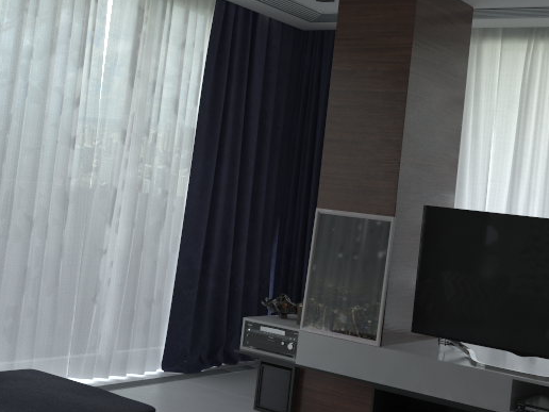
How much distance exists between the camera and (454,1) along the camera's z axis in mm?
5600

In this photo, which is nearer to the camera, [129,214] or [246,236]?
[129,214]

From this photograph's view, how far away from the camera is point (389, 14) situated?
5.27 metres

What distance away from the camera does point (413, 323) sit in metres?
5.26

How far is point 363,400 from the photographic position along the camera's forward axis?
17.2 feet

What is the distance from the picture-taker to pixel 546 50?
6292mm

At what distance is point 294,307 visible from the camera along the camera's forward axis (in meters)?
5.86

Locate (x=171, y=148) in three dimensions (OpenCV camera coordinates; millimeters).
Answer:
(-670, -375, 6097)

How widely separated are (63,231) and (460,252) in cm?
223

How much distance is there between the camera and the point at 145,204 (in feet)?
19.7

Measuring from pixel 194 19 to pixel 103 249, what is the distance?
5.49 feet

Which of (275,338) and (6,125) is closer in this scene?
(6,125)

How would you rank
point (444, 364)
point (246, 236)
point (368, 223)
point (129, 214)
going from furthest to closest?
1. point (246, 236)
2. point (129, 214)
3. point (368, 223)
4. point (444, 364)

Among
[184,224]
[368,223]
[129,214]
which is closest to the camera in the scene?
[368,223]

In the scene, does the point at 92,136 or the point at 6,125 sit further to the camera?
the point at 92,136

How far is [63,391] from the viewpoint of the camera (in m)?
4.06

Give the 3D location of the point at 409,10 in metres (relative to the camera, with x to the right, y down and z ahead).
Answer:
(0.75, -1.09, 5.20)

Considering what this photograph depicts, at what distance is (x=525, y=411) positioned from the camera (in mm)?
4700

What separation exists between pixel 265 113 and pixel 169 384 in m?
2.15

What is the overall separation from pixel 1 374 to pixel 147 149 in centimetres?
212

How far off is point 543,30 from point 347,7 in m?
1.67

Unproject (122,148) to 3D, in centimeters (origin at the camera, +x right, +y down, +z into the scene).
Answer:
(-93, -35, 569)

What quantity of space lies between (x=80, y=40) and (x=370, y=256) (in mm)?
2061
